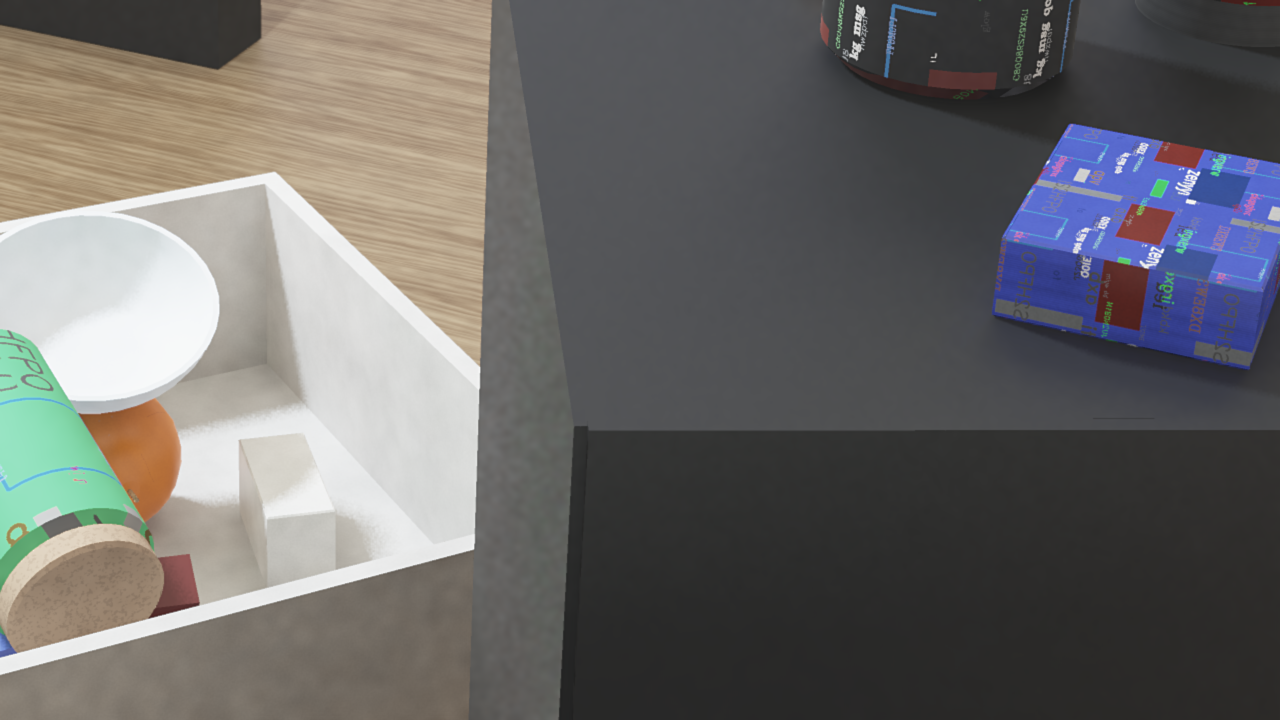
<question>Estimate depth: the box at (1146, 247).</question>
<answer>734 mm</answer>
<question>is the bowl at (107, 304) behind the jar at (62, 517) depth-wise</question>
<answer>yes</answer>
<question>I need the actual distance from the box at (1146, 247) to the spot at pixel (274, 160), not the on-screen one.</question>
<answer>3347 mm</answer>
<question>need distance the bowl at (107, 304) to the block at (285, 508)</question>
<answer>155 mm</answer>
